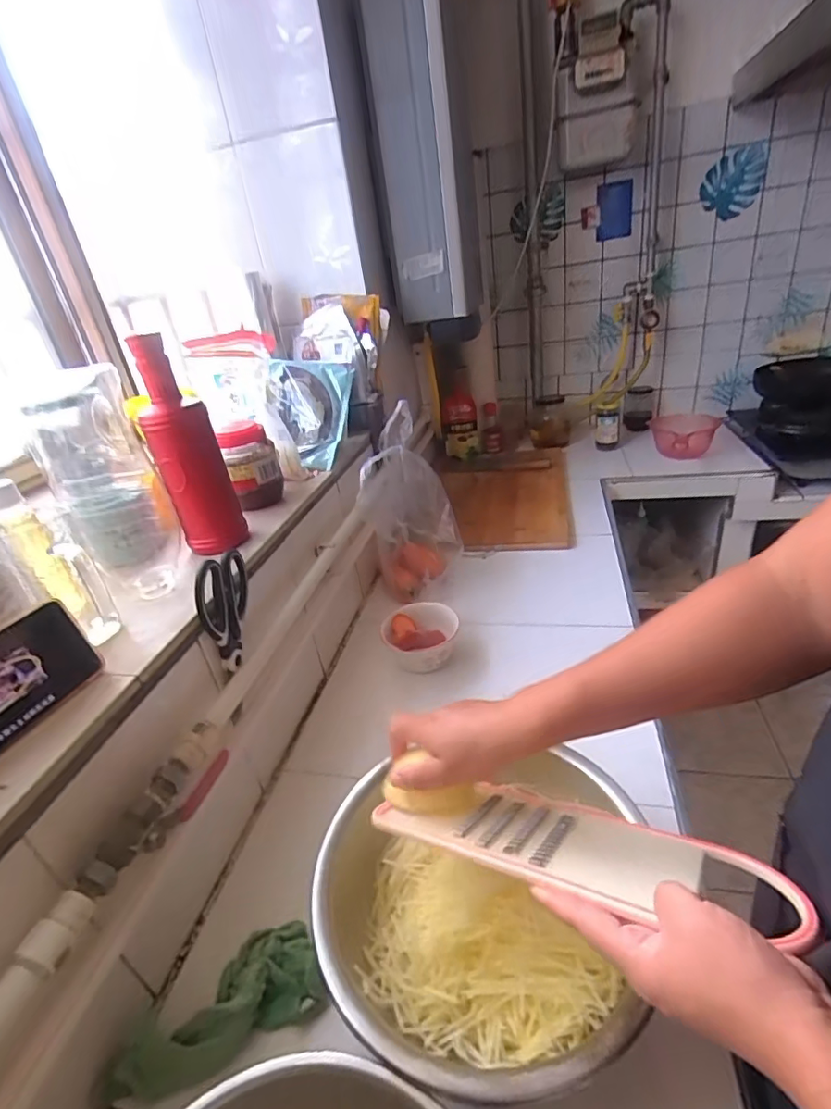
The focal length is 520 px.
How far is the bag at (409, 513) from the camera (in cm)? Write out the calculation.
Edges: (401, 400), (408, 601)
Physical size ~ 34.1 cm
Size in the image = sqrt((408 - 401)**2 + (601 - 400)**2) = 201 px
Depth = focal length * physical size / size in the image = 520 * 34.1 / 201 = 88.2 cm
